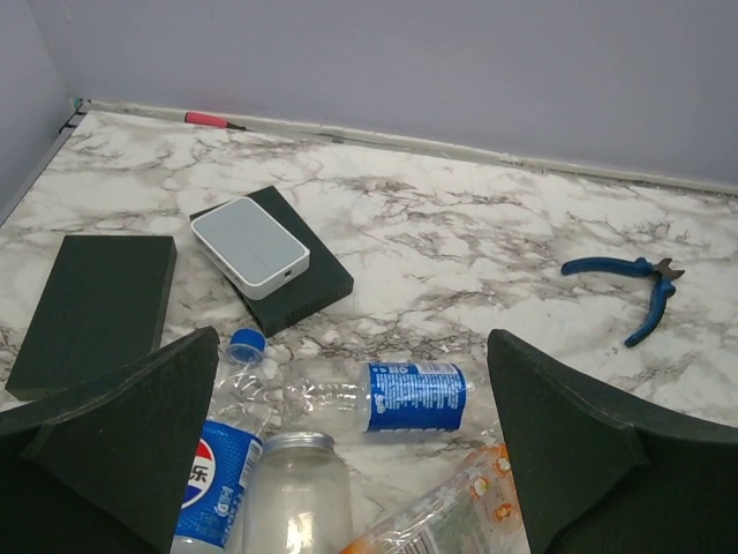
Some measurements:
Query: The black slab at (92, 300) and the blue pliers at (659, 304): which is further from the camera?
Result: blue pliers
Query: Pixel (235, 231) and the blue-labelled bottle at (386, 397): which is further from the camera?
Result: pixel (235, 231)
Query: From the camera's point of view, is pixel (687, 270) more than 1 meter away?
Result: no
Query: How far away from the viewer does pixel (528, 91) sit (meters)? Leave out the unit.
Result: 0.598
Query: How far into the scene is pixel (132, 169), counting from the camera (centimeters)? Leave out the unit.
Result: 53.3
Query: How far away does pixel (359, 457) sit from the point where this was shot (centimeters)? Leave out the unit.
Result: 36.8
